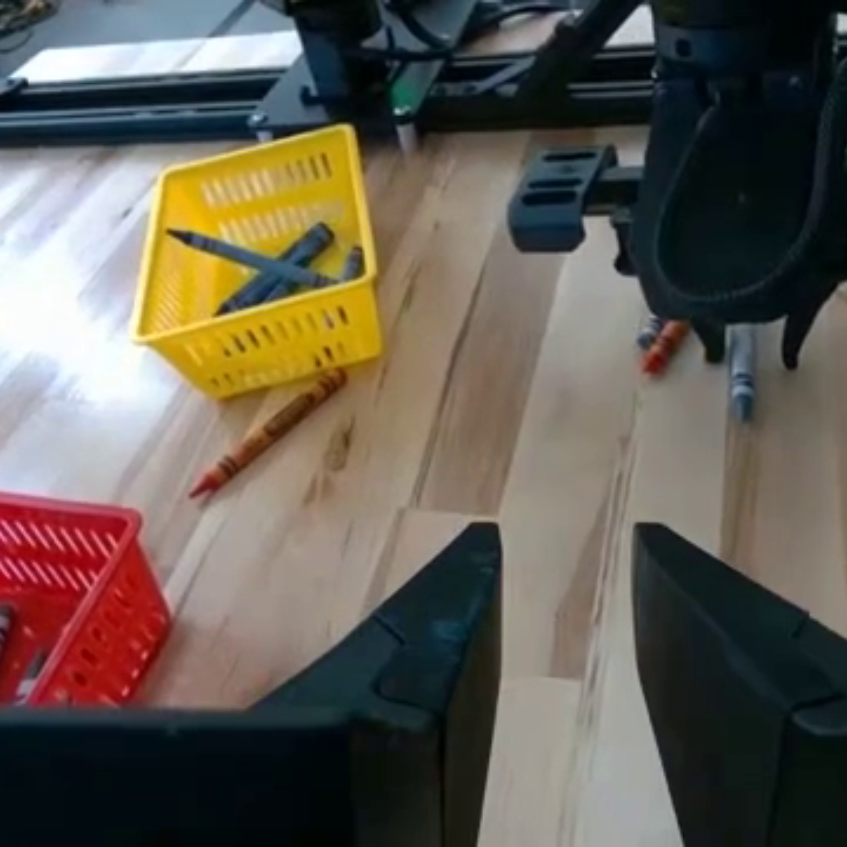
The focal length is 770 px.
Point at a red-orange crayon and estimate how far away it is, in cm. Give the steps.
Location: (269, 436)
Edge pixels: (189, 498), (343, 370)
Size in the image = √((343 - 189)² + (498 - 370)²) = 200 px
Actual size ≈ 9.3 cm
Distance = focal length × actual size / size in the image = 770 × 9.3 / 200 = 35.8 cm
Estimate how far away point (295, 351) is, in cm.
36.6
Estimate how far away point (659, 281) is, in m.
0.249
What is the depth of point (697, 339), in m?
0.361
